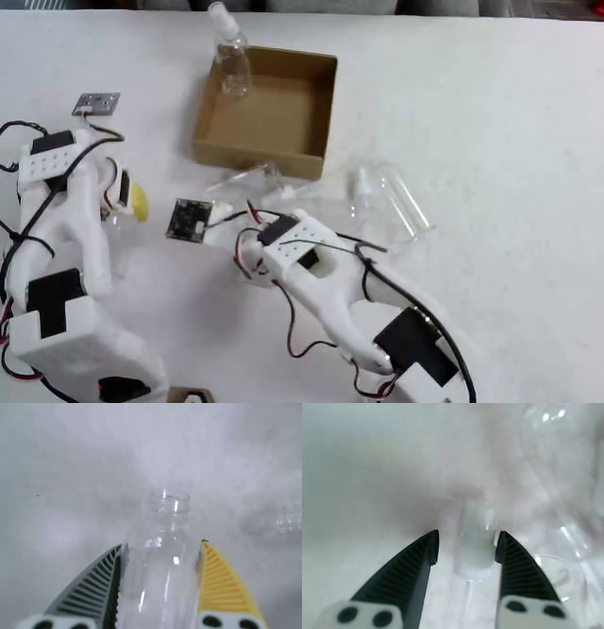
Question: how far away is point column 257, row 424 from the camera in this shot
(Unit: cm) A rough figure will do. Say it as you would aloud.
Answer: Twelve centimetres.

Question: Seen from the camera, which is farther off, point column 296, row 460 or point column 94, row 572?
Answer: Point column 296, row 460.

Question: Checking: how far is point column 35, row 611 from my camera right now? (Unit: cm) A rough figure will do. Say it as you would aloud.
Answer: Seventeen centimetres.

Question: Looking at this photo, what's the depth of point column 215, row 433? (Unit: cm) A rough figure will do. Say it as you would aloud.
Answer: Thirteen centimetres.

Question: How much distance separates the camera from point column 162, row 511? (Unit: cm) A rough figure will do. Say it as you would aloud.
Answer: Fourteen centimetres.

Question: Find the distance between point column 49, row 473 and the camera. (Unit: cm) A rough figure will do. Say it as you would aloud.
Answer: Thirteen centimetres.

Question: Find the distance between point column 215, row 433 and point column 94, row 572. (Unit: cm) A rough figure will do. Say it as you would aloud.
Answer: Ten centimetres.

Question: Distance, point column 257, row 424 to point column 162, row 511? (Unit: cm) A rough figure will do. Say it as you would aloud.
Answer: Eight centimetres.

